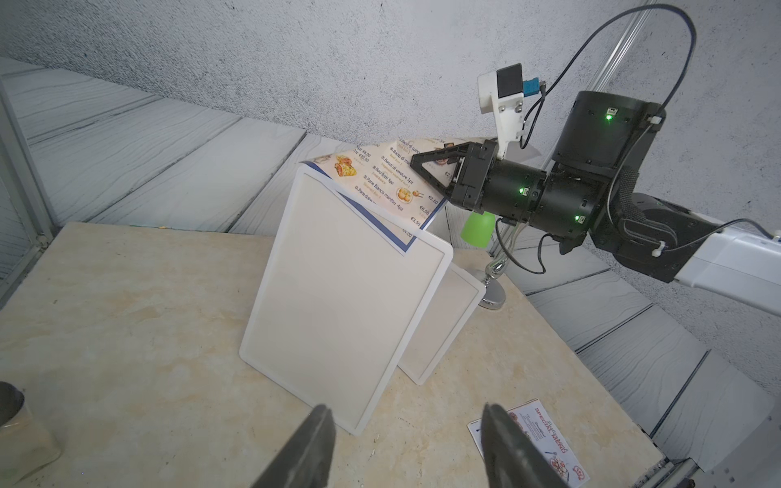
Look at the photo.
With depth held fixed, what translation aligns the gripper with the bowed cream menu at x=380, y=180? left by 2.2 centimeters, then up by 1.8 centimeters
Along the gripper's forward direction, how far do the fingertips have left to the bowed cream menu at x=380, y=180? around 26.9 centimeters
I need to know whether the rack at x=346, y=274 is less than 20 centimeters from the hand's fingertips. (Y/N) N
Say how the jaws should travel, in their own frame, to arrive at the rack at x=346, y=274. left by 6.8 centimeters, then down by 8.6 centimeters, then forward by 23.8 centimeters
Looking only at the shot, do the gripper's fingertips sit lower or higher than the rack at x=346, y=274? lower
